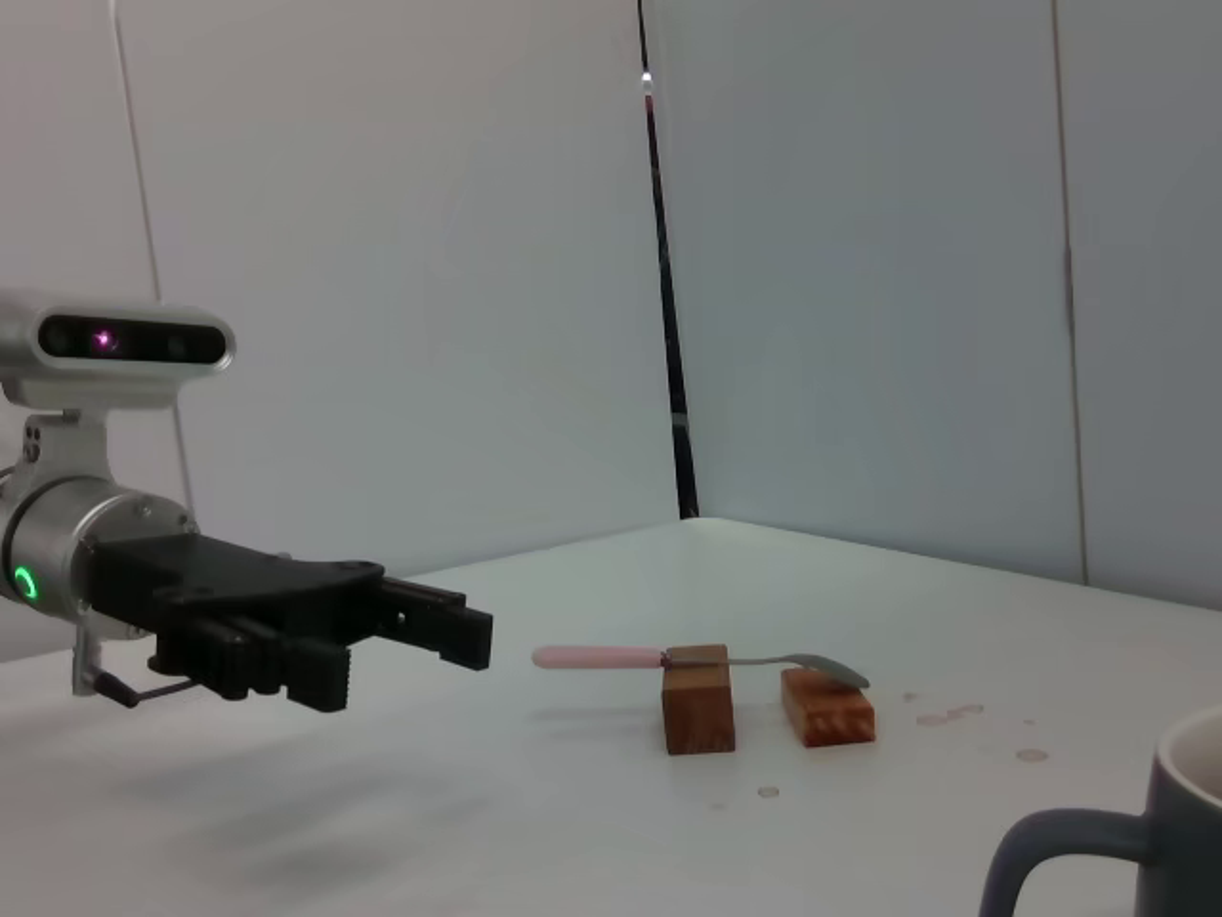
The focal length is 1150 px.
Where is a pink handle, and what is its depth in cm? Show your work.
Position in the image: (548, 658)
Edges: (533, 657), (661, 657)
Size in pixels = 661 - 533 = 128 px
True size: about 6.1 cm
Distance = focal length * true size / size in pixels = 1150 * 6.1 / 128 = 54.8 cm
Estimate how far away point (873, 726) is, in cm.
49.4
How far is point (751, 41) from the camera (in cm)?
87.8
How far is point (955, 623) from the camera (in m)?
0.659
